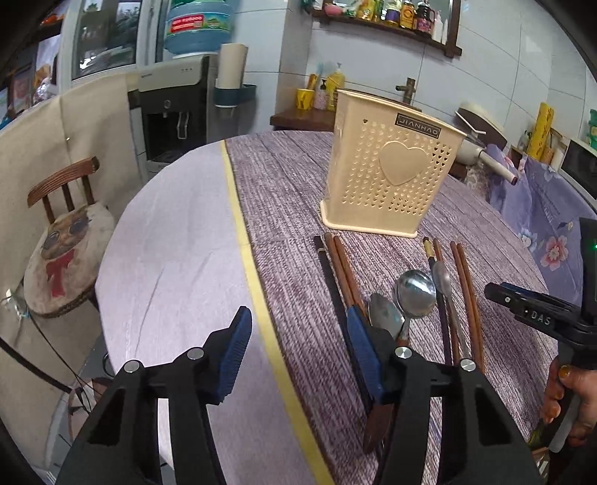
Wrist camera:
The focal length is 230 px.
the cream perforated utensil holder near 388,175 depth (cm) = 21.4
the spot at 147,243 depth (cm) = 21.0
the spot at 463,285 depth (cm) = 21.8
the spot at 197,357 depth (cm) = 7.2
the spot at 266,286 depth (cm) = 19.4
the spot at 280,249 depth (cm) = 22.9
